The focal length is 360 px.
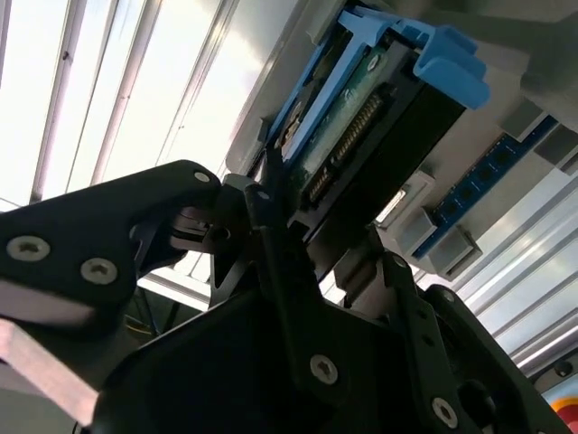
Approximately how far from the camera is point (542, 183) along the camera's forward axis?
271 millimetres

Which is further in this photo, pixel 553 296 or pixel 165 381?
pixel 553 296

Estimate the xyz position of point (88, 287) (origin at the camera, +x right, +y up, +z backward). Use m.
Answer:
(-0.034, -0.012, -0.061)

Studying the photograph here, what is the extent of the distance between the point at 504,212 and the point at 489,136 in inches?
2.74

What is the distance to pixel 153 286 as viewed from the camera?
337 millimetres

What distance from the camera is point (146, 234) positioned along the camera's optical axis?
0.088 meters

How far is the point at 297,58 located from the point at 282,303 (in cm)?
18.9

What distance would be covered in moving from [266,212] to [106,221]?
0.146 ft

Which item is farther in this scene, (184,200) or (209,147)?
(209,147)

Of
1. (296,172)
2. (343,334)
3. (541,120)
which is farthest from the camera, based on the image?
(541,120)

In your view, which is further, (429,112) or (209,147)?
(209,147)

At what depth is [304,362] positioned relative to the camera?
64 millimetres

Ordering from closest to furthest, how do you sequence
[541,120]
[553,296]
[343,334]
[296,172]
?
[343,334], [296,172], [541,120], [553,296]

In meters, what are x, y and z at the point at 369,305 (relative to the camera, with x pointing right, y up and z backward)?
(0.025, -0.028, -0.110)

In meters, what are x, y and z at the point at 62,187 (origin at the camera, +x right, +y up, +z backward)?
(-0.180, 0.022, -0.285)

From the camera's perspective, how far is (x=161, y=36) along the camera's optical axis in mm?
224

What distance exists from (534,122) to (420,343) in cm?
20.1

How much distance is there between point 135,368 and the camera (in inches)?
2.25

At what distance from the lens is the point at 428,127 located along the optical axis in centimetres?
9.1

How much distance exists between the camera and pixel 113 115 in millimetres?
252

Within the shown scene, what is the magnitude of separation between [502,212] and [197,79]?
9.76 inches

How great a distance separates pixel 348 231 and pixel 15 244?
79 mm

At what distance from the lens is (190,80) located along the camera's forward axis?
23.8 centimetres
